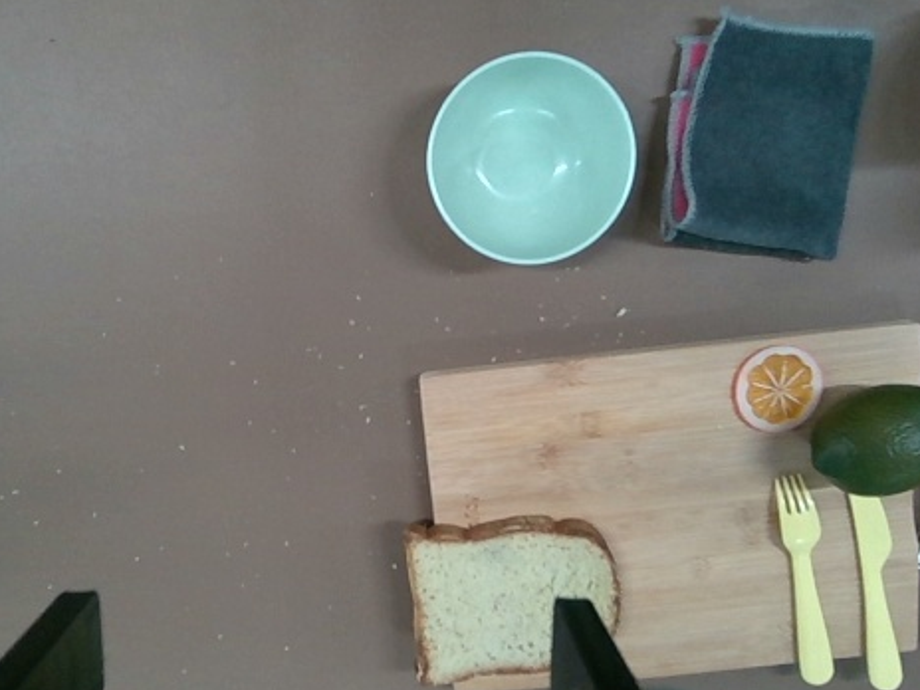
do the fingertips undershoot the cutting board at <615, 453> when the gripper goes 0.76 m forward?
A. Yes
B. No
B
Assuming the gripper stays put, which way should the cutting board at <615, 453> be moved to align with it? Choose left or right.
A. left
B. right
A
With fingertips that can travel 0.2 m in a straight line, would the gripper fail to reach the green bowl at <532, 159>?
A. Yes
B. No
A
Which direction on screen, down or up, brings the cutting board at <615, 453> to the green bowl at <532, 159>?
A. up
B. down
A
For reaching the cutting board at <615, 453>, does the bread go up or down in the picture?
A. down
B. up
B
